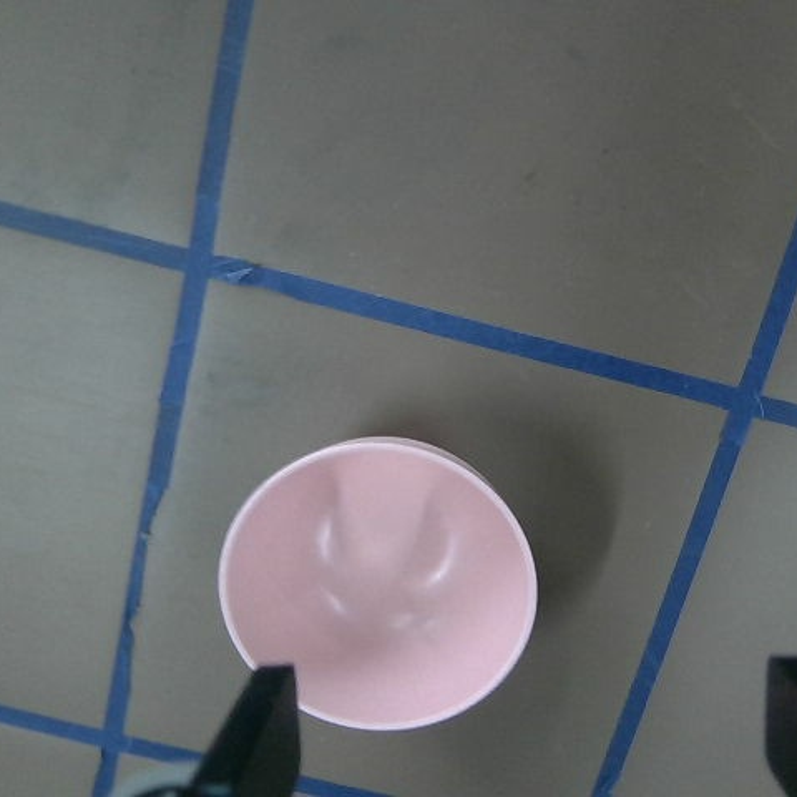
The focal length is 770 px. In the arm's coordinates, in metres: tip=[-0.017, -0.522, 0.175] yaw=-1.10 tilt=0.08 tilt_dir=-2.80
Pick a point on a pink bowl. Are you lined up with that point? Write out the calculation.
Pink bowl: at (376, 563)
Going straight down, the gripper lands at: (505, 459)
Gap right in the image ≈ -0.058 m
Gap up in the image ≈ -0.046 m
Image right, in the arm's axes = (cos(yaw), sin(yaw)) = (cos(-1.10), sin(-1.10)) = (0.454, -0.891)
Image up, in the arm's axes = (-sin(yaw), cos(yaw)) = (0.891, 0.454)
Move = gap right × image right + gap up × image up = -0.058 × (0.454, -0.891) + (-0.046) × (0.891, 0.454) = (-0.067, 0.031) m
New position = tip + move = (-0.017, -0.522) + (-0.067, 0.031) = (-0.084, -0.491) m
Distance to move = √((-0.067)² + 0.031²) = 0.074 m
Lined up (within 0.02 m)? 0.074 ≥ 0.02, so no
